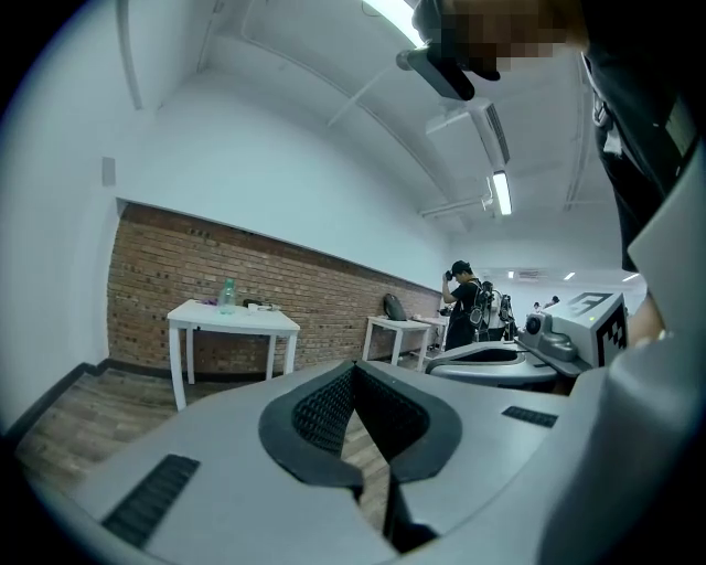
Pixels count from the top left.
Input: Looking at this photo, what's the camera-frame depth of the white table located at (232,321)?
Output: 0.86 m
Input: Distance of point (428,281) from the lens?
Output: 3.25 m
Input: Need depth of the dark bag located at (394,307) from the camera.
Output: 2.39 m
